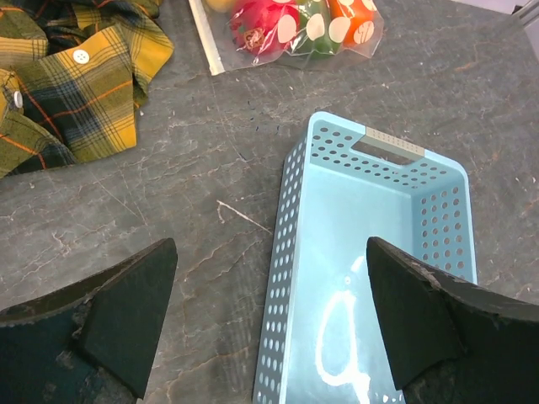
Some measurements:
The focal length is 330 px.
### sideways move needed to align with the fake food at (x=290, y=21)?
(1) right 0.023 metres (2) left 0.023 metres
(1) right 0.023 metres

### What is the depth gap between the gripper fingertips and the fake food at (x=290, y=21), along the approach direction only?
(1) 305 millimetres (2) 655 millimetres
(1) 305 millimetres

